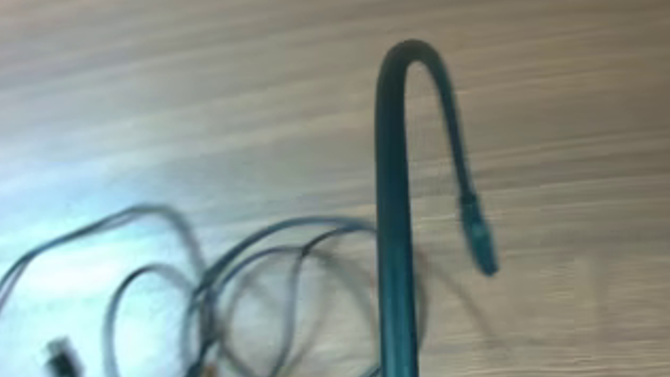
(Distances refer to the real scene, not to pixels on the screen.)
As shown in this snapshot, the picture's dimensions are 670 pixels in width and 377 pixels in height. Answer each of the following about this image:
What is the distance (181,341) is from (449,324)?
18.6 centimetres

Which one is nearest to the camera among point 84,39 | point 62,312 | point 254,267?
point 254,267

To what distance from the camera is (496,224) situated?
1.423 feet

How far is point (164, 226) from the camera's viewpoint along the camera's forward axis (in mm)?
504

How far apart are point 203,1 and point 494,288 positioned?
11.89 inches

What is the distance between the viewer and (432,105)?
46.2cm

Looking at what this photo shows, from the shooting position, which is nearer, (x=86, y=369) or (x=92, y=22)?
(x=86, y=369)

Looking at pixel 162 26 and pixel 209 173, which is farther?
pixel 162 26

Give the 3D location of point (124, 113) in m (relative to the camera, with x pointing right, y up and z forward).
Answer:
(-0.155, 0.055, 0.532)

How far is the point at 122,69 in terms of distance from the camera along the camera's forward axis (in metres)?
0.54

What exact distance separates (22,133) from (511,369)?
0.41 m

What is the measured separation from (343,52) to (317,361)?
8.34 inches

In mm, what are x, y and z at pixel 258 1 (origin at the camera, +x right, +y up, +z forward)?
(-55, 137, 516)

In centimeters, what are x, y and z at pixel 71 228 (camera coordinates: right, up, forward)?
(-19.3, -3.0, 52.6)

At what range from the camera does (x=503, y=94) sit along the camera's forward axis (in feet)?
1.47

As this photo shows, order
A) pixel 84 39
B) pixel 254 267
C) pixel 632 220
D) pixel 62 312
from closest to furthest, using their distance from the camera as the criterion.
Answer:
pixel 632 220 → pixel 254 267 → pixel 62 312 → pixel 84 39

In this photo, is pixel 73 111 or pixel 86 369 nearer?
pixel 86 369

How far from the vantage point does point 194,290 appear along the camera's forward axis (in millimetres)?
487

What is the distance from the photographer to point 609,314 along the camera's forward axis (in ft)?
1.32

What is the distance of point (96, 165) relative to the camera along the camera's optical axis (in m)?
0.53

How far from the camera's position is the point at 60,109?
0.55 metres

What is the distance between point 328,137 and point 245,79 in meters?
0.08

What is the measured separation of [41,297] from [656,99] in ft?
1.48
